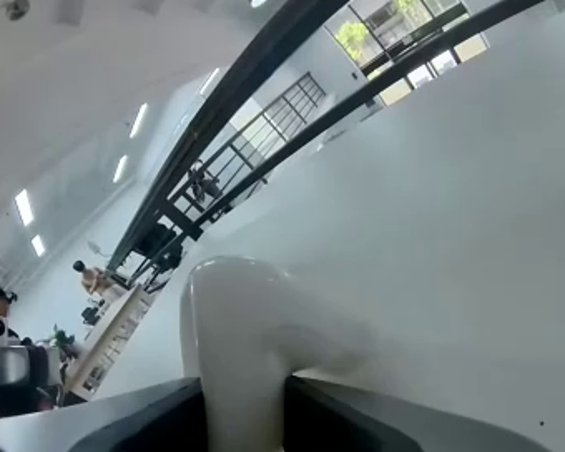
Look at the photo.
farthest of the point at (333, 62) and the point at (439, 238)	the point at (333, 62)
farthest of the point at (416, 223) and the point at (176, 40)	the point at (176, 40)
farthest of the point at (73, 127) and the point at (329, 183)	the point at (73, 127)
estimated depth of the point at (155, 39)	3.73m
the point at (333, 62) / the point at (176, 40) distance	5.00m
